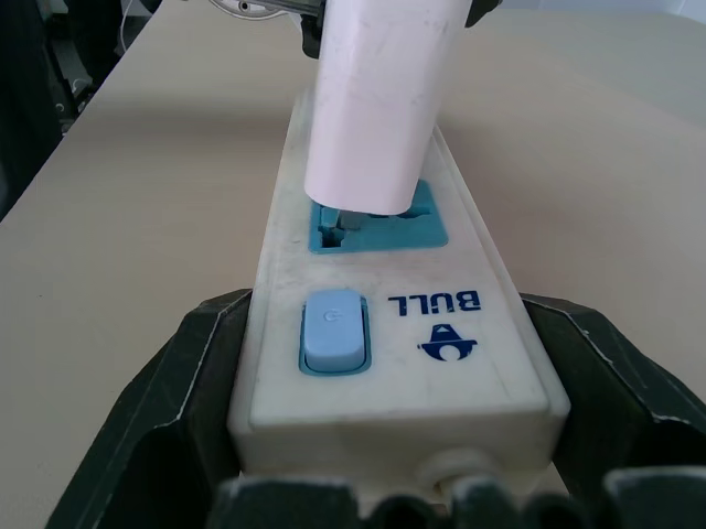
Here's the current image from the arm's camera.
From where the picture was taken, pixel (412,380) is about 0.072m away.
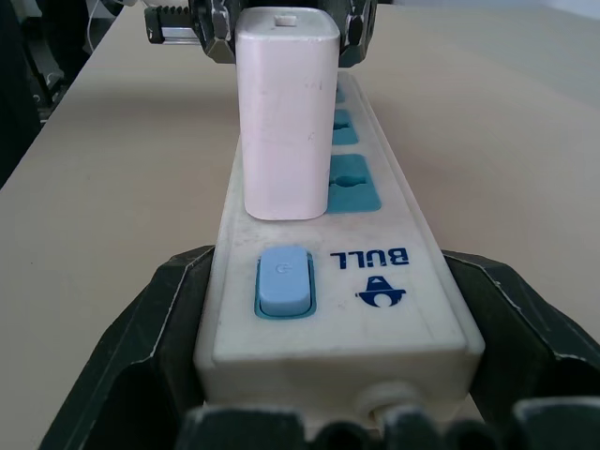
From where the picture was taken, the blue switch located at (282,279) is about 0.077m away.
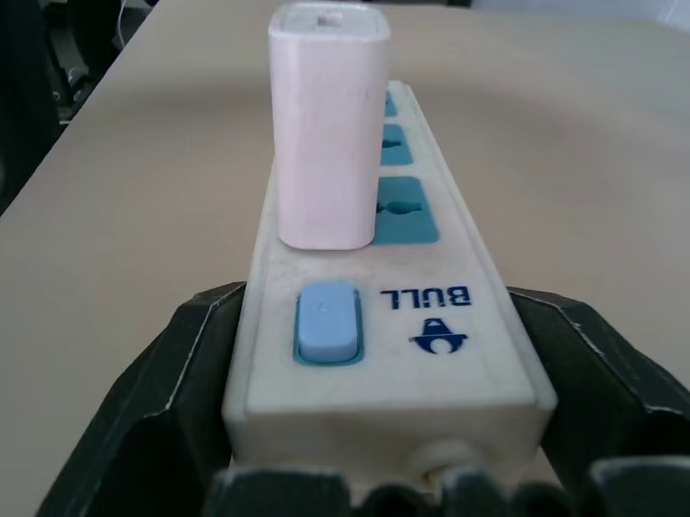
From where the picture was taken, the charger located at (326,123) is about 0.077m away.
